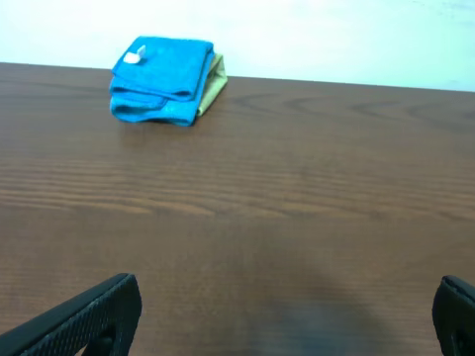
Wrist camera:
Along the gripper's forward direction, how far do the fingertips have left to the cloth seen at (157,85)?
37.1cm
On which side, left or right, of the fingers is the cloth seen at (157,85)?
left
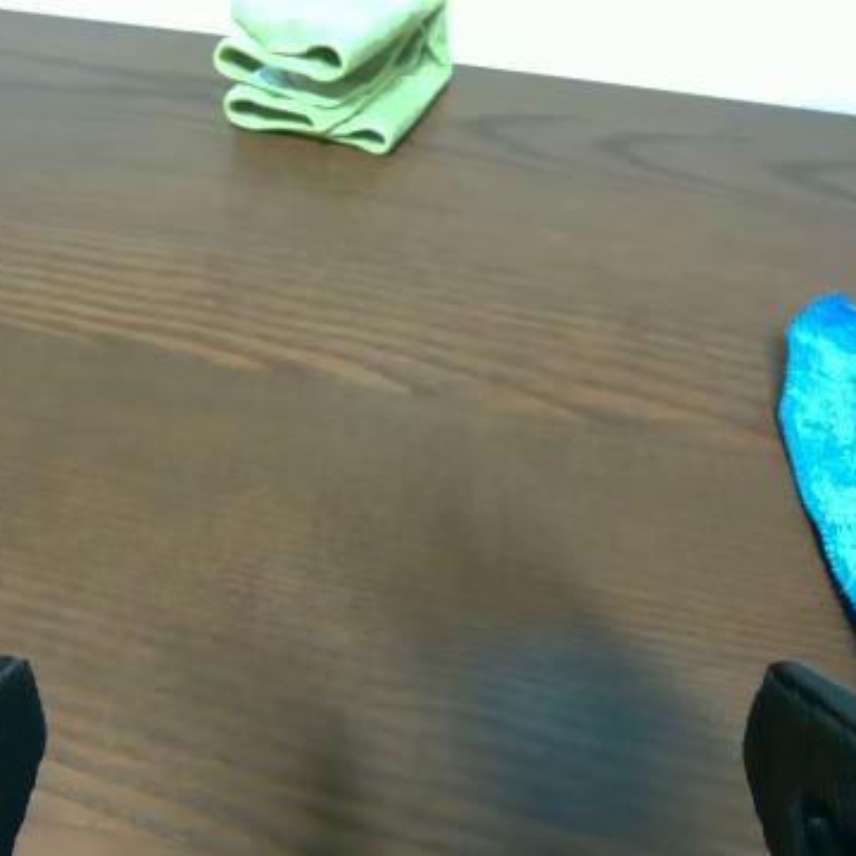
Along the gripper's forward direction, how far do the fingertips have left to the cloth seen at (338,67)?
40.4cm
On which side, left or right, of the fingers is the cloth seen at (338,67)?
left
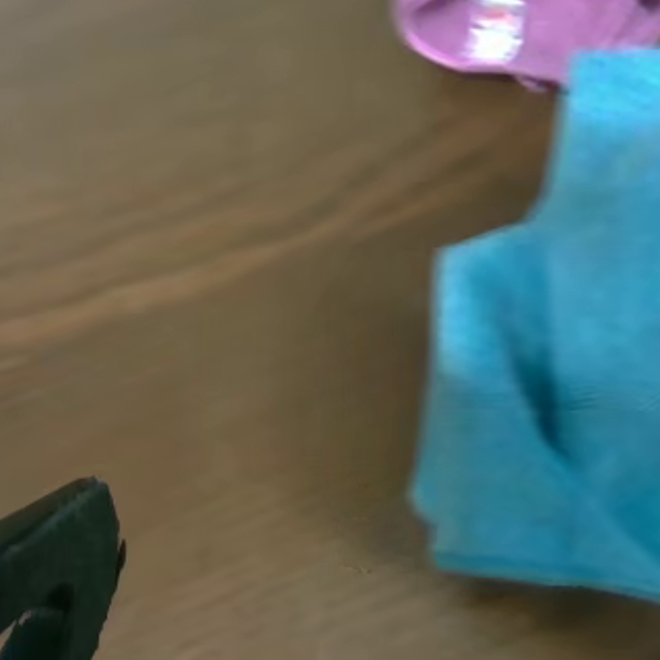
Along the gripper's forward direction, how far do the fingertips have left to the cloth seen at (658,372)?
10.1cm
On which side, left or right, of the fingers is the cloth seen at (658,372)?
right
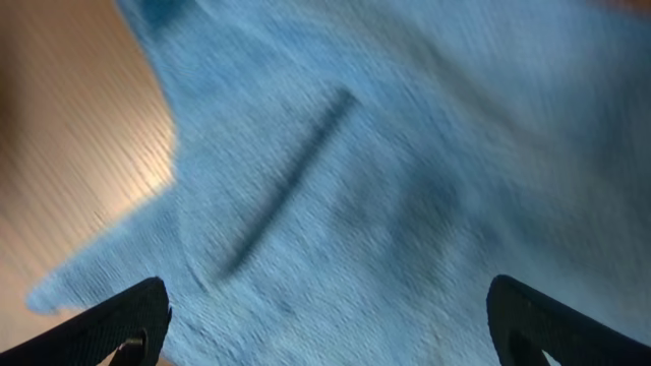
Along the gripper's forward direction, how far do the fingertips have left to the cloth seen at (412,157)?
7.9cm
On which side, left or right, of the fingers is the cloth?
right
